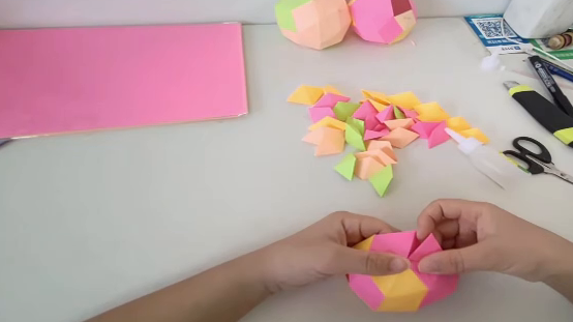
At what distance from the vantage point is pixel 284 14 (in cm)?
40.3

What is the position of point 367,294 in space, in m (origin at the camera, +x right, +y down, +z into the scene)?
(0.064, 0.139, 0.262)

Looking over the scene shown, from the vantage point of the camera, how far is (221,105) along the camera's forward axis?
16.83 inches

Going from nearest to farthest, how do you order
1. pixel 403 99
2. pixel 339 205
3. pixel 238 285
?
pixel 238 285
pixel 339 205
pixel 403 99

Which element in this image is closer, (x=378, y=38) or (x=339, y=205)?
(x=339, y=205)

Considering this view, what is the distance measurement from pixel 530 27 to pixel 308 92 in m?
0.36

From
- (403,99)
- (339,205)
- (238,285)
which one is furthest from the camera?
(403,99)

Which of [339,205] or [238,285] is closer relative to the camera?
[238,285]

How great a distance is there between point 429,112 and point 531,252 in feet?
0.77

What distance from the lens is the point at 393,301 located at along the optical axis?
0.24 m

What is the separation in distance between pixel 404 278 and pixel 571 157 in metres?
0.28

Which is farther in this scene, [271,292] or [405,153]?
[405,153]

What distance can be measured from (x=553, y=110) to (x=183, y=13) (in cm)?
52.4

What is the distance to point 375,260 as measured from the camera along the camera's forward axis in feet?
0.76

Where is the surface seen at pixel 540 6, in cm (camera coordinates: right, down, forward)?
(34.4, -28.8, 36.2)

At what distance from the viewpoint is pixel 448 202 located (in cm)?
24.3

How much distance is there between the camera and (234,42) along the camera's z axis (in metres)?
0.47

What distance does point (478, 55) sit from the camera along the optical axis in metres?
0.41

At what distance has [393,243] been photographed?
24.4 centimetres

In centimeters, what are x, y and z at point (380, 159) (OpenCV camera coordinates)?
(9.8, -0.2, 33.8)

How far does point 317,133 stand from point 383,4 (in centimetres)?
22.9

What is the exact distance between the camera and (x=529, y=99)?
0.35 metres

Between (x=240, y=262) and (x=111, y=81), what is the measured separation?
0.36 m
